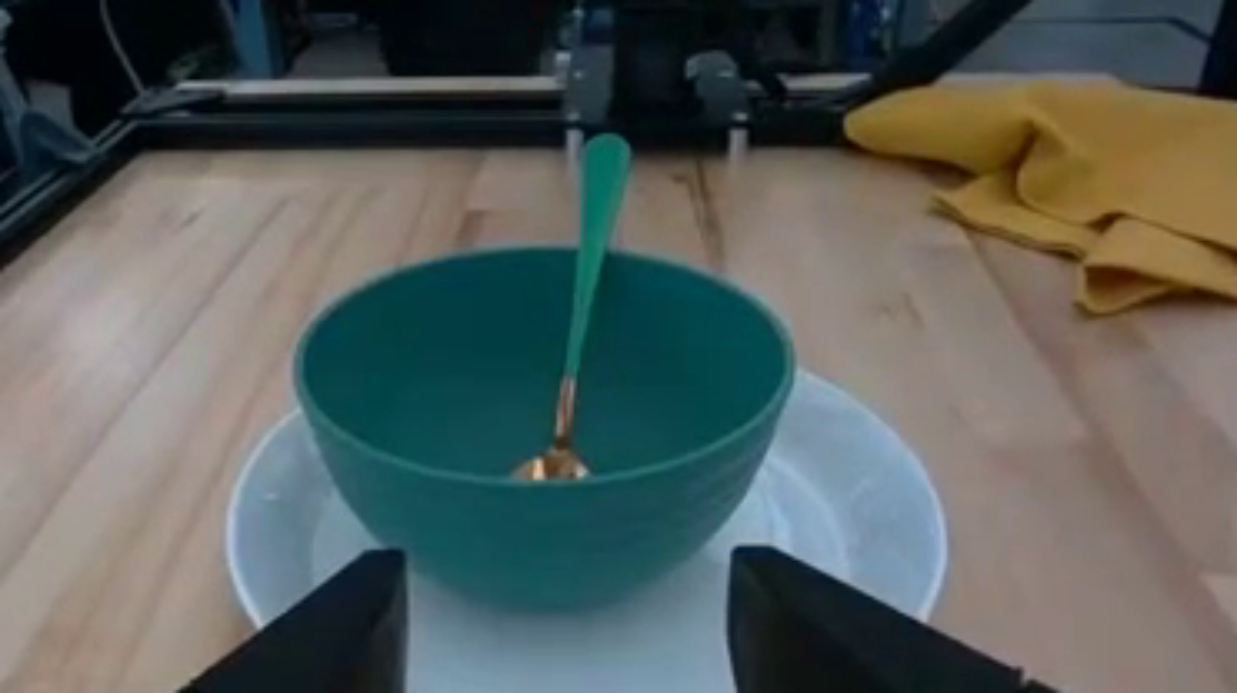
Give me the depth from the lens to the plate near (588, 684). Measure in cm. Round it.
31 cm
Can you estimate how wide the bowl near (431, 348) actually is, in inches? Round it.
5 in
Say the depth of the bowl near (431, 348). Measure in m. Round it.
0.38 m
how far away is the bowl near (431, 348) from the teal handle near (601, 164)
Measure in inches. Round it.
3 in
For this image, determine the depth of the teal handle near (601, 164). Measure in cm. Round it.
38 cm
